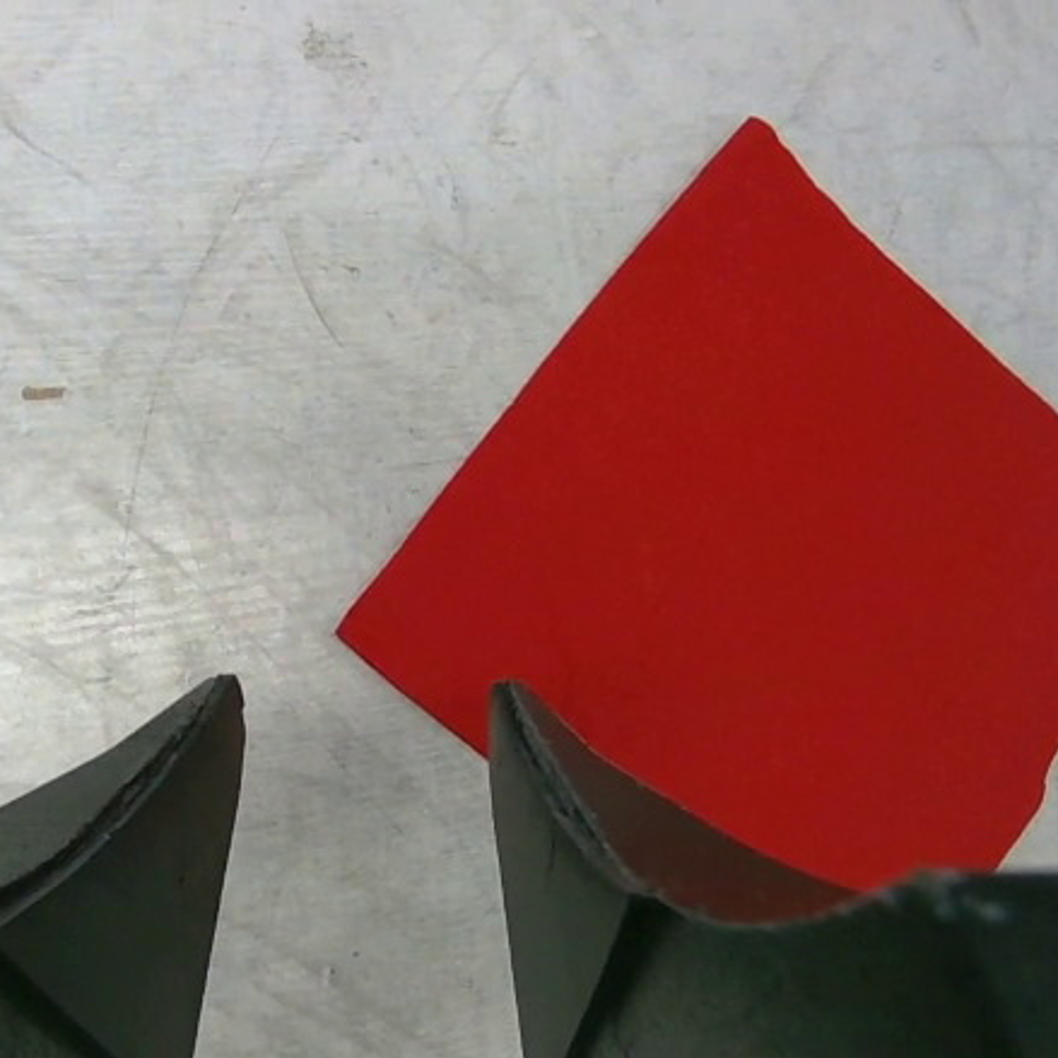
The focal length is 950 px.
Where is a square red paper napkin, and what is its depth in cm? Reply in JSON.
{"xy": [777, 536], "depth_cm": 28.0}
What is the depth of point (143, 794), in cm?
9.6
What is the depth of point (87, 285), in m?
0.254
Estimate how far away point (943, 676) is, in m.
0.285
